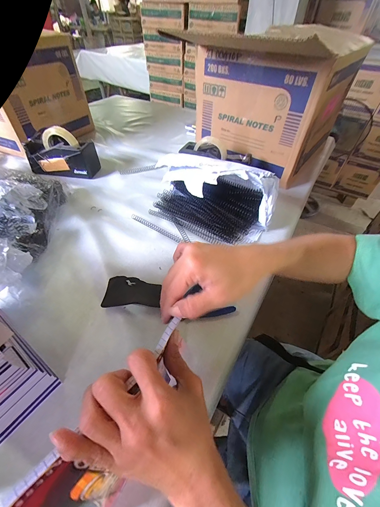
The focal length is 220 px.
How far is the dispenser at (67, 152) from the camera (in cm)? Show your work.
Endpoints: (23, 147), (97, 154)
Actual span ≈ 22.9 cm
Span in the image = √((97 − 23)² + (154 − 147)²) = 74 px
Distance from the camera = focal length × actual span ÷ span in the image = 220 × 22.9 ÷ 74 = 68.1 cm
